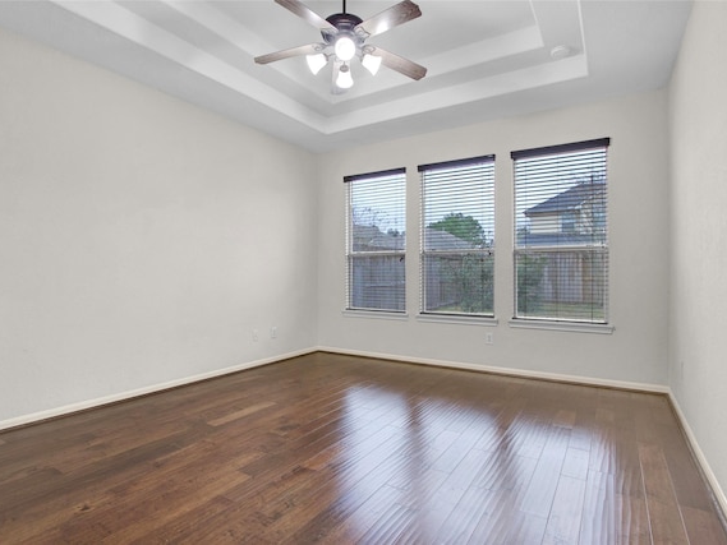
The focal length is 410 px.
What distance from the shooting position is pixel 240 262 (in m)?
4.62

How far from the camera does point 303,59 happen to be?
3.94 m

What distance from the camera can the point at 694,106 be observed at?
248cm

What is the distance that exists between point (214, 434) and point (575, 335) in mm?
3381

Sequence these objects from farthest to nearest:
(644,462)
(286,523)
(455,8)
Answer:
1. (455,8)
2. (644,462)
3. (286,523)

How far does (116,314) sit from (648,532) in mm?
3816

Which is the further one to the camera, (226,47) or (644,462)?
(226,47)

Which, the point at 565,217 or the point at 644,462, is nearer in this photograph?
the point at 644,462

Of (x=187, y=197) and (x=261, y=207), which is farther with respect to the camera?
(x=261, y=207)

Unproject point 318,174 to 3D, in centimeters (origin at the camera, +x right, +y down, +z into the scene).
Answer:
(-63, -139, 577)

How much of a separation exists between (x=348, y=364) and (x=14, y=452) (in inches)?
121

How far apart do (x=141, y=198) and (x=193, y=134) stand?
89 centimetres

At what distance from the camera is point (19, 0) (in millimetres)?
2570

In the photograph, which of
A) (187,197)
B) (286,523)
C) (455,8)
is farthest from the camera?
(187,197)

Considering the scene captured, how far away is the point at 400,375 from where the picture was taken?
4353mm

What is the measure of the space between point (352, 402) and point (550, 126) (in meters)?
3.35

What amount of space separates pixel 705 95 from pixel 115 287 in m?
4.31

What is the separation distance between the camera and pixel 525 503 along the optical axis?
6.26 feet

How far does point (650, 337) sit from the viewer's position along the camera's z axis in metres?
3.65

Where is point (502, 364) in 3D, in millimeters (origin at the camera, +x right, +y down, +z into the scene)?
(1505, 993, 4364)

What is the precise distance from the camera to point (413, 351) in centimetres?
496

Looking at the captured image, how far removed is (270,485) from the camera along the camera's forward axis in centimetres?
208

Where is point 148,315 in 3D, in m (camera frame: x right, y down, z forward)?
(-1.94, 0.39, 3.73)
